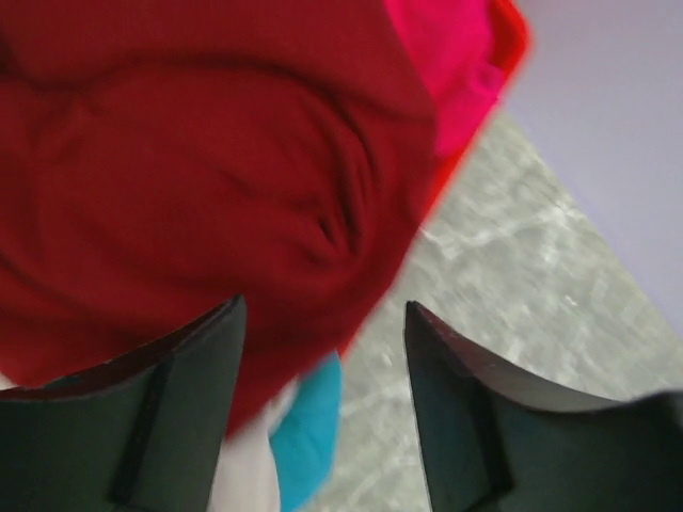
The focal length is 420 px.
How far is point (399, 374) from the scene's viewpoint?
0.388 metres

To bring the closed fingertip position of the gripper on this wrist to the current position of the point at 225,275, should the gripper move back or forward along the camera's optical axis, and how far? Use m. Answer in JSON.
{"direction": "forward", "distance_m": 0.059}

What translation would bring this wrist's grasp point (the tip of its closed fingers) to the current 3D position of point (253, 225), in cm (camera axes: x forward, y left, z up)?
(5.8, 3.7, 3.4)

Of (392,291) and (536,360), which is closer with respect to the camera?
(392,291)

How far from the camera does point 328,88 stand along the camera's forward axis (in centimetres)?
20.3

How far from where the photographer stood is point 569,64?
13.63 inches

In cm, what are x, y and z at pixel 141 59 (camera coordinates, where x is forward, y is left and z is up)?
(17.3, 8.3, 8.3)

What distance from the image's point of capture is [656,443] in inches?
1.38

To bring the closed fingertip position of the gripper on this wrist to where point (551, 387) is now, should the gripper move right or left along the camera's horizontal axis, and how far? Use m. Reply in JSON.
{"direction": "right", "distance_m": 0.044}

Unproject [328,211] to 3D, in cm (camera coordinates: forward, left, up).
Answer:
(23.3, 0.7, 2.6)

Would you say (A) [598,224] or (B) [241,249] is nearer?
(B) [241,249]

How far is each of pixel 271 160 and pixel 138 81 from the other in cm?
6.6

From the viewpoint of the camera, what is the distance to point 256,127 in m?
0.200

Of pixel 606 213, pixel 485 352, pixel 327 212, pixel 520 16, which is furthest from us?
pixel 606 213

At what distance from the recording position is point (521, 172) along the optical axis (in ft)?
1.430

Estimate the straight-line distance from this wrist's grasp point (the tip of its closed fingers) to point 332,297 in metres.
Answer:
0.102

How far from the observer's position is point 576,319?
49.5 centimetres

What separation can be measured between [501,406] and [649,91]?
37.8 centimetres

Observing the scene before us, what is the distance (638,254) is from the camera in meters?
0.496

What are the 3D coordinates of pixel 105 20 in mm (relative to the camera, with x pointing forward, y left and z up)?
(163, 93, 94)

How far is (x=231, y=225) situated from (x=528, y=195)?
0.354 meters

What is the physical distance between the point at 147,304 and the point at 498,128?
367 mm

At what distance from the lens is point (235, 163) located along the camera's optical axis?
0.197 metres

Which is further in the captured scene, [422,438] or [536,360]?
[536,360]

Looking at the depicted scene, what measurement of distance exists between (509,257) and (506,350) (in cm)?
10.0

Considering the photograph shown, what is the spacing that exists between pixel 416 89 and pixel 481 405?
0.198 meters

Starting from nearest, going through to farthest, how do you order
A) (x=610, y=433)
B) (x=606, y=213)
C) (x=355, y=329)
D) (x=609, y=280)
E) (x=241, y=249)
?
(x=610, y=433)
(x=241, y=249)
(x=355, y=329)
(x=606, y=213)
(x=609, y=280)
